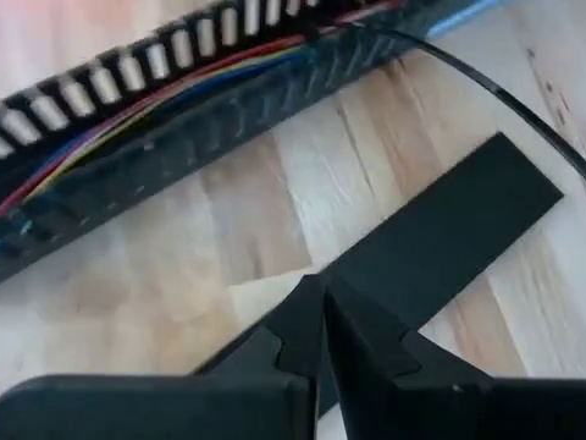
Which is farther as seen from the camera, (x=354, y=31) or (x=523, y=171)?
(x=523, y=171)

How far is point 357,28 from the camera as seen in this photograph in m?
0.20

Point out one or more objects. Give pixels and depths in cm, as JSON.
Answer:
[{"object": "strip", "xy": [441, 232], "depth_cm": 21.1}]

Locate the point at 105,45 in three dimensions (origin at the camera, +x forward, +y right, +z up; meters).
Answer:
(0.228, -0.110, 0.102)

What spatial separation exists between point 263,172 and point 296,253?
0.155 ft

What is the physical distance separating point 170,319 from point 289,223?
77 mm

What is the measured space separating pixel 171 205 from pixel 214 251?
3.3 cm

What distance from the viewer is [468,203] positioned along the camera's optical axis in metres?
0.22

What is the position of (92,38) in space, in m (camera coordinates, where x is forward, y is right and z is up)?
(0.229, -0.118, 0.107)

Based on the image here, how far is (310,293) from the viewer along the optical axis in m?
0.09

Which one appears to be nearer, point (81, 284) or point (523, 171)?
point (81, 284)

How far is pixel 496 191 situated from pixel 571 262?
5.7cm

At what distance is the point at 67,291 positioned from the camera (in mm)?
187

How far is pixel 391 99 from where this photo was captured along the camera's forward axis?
0.24 m

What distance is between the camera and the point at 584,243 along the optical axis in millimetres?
224

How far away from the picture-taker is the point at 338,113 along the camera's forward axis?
230 millimetres

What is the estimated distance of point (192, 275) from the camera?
0.641 feet
